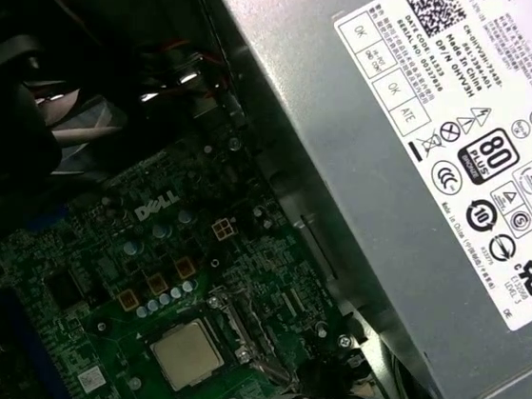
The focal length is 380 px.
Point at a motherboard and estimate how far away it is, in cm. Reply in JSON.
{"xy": [175, 299], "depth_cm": 21.9}
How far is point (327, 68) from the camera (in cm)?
8.2
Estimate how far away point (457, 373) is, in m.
0.080
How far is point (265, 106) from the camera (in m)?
0.109
